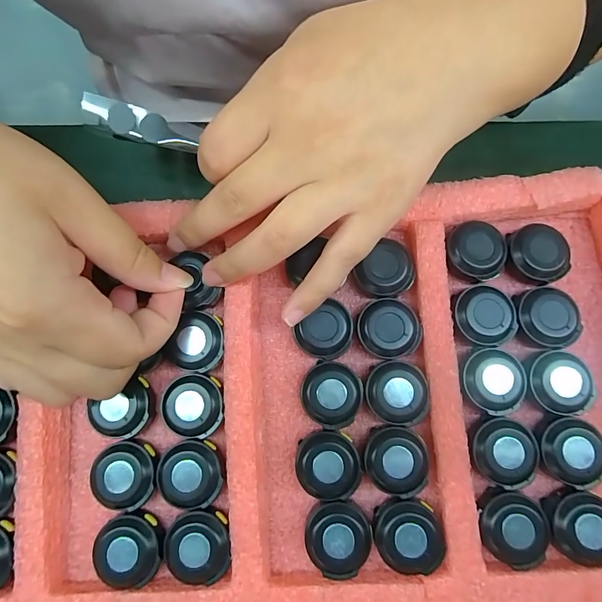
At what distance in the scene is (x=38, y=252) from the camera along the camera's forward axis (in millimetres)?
121

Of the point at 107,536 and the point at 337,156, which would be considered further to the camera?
the point at 107,536

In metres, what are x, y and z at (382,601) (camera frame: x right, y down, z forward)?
(0.035, 0.128, 0.158)

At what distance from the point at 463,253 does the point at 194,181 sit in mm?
169

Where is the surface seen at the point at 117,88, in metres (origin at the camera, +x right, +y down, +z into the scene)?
(-0.157, -0.182, 0.319)

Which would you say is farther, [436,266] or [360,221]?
[436,266]

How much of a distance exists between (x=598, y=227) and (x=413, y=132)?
4.73 inches

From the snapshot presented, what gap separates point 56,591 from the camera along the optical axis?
16.4 cm

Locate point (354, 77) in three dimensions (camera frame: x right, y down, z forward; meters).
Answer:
(0.020, -0.083, 0.138)

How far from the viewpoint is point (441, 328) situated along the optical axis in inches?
7.08

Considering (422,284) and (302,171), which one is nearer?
(302,171)

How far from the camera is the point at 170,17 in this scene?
0.605 ft

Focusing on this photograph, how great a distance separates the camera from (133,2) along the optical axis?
0.583 feet

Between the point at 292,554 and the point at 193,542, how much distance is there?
4.6cm

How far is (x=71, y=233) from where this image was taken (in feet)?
0.439

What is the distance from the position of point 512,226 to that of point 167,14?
20.8 centimetres

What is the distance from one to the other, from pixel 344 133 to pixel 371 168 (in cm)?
1.8

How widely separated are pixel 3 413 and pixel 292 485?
5.61 inches

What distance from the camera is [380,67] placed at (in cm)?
14.0

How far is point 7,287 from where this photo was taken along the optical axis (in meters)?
0.117

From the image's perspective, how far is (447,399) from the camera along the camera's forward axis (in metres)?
0.173
